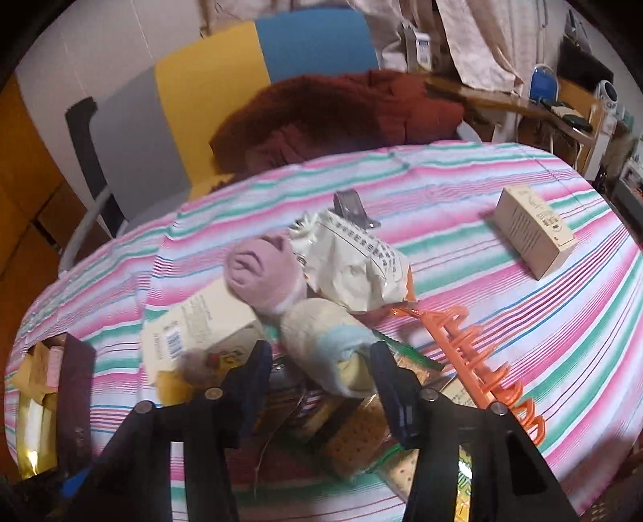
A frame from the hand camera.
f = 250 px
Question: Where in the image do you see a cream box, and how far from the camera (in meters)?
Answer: (201, 325), 0.16 m

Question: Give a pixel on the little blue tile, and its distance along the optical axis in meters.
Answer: I don't see the little blue tile anywhere in the frame.

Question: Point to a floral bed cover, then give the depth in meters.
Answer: This photo doesn't show any floral bed cover.

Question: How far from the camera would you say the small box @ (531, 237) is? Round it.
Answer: 0.18 m.

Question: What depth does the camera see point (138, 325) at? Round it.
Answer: 0.23 m.

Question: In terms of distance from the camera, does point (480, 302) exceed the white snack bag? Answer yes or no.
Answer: Yes.

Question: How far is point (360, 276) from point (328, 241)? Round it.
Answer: 0.03 m.

